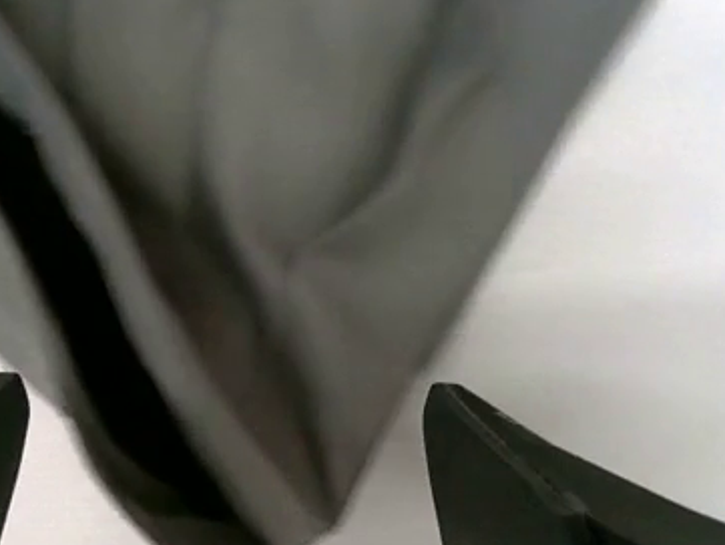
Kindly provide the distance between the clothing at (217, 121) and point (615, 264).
13.3 cm

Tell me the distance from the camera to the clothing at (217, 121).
22.8 cm

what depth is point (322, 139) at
23.1 cm

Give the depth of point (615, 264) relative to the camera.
26.3 cm

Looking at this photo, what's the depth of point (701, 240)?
26.2 cm

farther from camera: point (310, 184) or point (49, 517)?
point (49, 517)

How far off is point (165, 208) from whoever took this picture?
23.4 cm

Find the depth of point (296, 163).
23.0 cm

